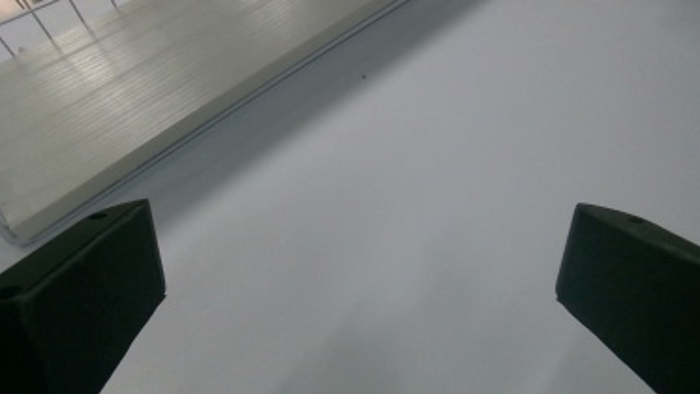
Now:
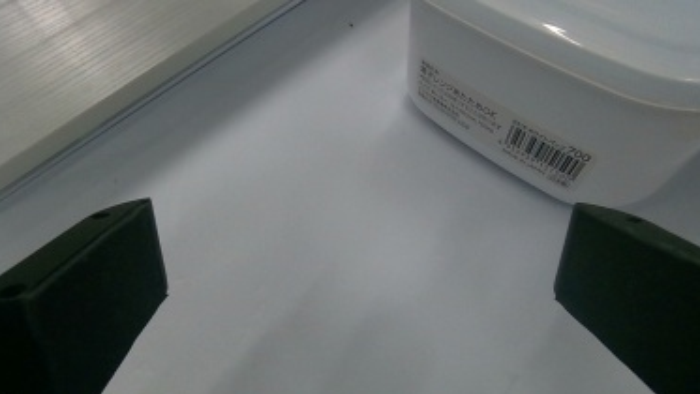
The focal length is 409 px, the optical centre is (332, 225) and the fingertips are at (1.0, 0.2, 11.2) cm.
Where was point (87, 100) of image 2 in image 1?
[126, 146]
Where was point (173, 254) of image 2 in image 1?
[200, 283]
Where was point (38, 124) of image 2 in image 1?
[85, 167]
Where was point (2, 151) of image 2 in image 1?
[53, 190]
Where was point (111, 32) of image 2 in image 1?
[151, 84]
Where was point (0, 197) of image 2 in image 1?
[48, 232]
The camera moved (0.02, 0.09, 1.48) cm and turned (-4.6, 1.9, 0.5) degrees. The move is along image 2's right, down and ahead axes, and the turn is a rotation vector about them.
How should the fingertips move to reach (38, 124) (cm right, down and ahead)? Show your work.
Match in image 1: (85, 167)
Lens distortion: small
Without the rotation = (85, 167) rotated by (4.6, -1.9, -0.5) degrees = (62, 134)
Shift in x = 62 - 38 = 24 px
Pixels from centre = 62 - 332 = -270 px
Depth = (focal length * move right - pixels from centre * move ahead) / shift = (409 * 0.02 - (-270) * 1.48) / 24 = (8.18 - (-399.6)) / 24 = 407.78 / 24 = 17.0 cm
Right of the camera ≈ -12.4 cm
Down from the camera ≈ -4.2 cm
From the fingertips = (right, down, depth) - fingertips = (-12.4, -4.2, 17.0) - (1.0, 0.2, 11.2) = (-13.4, -4.4, 5.8) cm
If I closed now, would that point be between the fingertips? no
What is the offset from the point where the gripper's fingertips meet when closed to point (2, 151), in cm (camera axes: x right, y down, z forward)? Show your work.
Match in image 1: (53, 190)
Lens distortion: small
Without the rotation = (53, 190) rotated by (4.6, -1.9, -0.5) degrees = (29, 158)
Shift in x = 29 - 2 = 27 px
Pixels from centre = 29 - 332 = -303 px
Depth = (focal length * move right - pixels from centre * move ahead) / shift = (409 * 0.02 - (-303) * 1.48) / 27 = (8.18 - (-448.44)) / 27 = 456.62 / 27 = 16.9 cm
Right of the camera ≈ -13.8 cm
Down from the camera ≈ -3.1 cm
From the fingertips = (right, down, depth) - fingertips = (-13.8, -3.1, 16.9) - (1.0, 0.2, 11.2) = (-14.8, -3.3, 5.7) cm
If I closed now, would that point be between the fingertips? no
